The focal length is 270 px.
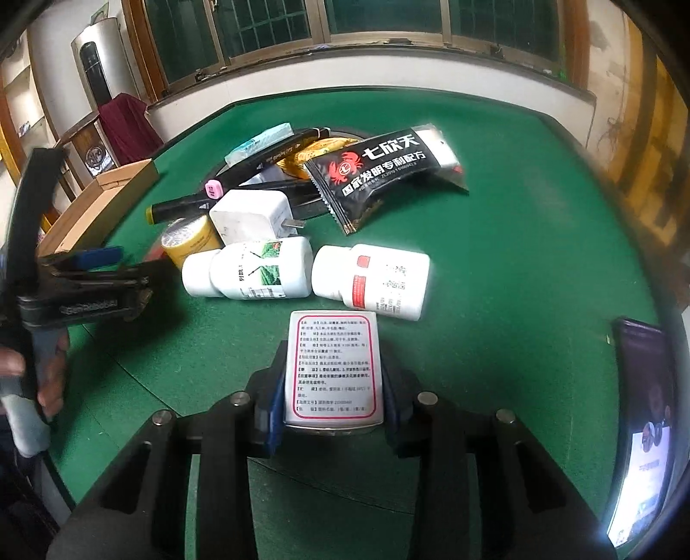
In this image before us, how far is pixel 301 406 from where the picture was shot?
0.283 ft

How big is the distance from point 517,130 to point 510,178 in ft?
0.713

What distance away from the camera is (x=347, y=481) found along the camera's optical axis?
94 millimetres

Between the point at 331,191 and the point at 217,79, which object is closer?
the point at 331,191

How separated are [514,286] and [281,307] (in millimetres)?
148

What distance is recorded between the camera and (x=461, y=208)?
19.4 centimetres

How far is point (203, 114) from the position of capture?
125.1 centimetres

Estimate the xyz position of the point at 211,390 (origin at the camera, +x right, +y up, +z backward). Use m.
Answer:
(-0.066, -0.058, -0.129)

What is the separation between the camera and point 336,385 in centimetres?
9.0

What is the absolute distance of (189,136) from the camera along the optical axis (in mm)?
483

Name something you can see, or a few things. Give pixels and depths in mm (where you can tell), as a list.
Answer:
- small white medicine box [333,366]: 94 mm
- lit phone [643,431]

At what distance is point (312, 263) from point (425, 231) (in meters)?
0.090

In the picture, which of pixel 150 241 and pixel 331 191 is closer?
pixel 331 191

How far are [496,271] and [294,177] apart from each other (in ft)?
0.598

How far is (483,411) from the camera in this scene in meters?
0.103

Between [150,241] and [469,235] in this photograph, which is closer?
[469,235]

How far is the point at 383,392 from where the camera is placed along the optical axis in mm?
89

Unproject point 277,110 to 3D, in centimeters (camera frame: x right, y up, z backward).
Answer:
(-11.2, 36.6, -46.5)
